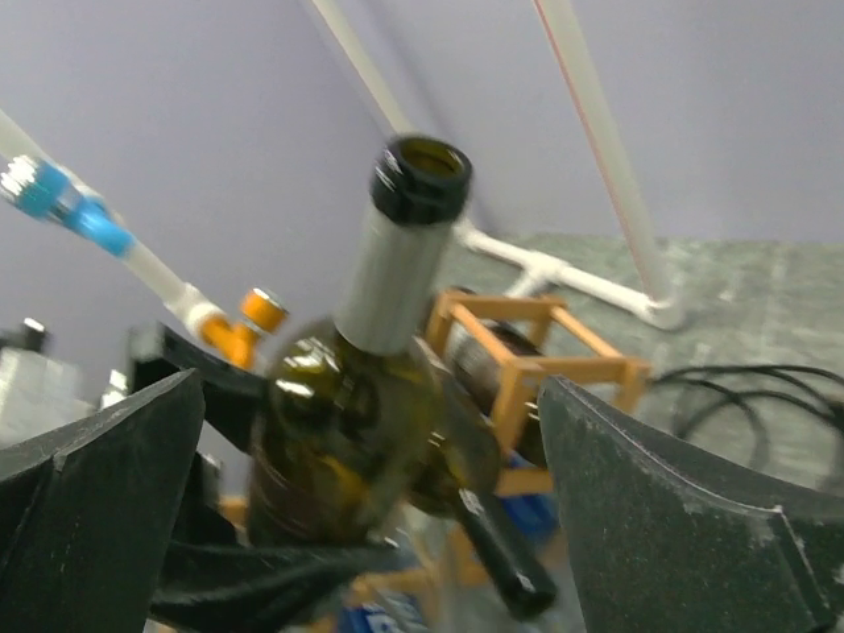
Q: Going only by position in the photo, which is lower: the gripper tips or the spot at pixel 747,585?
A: The spot at pixel 747,585
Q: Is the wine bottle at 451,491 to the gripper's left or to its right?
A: Right
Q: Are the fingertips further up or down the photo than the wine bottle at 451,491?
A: Up
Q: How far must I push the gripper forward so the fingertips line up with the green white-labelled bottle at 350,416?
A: ~0.025 m
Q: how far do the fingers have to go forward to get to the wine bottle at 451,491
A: ~0.054 m
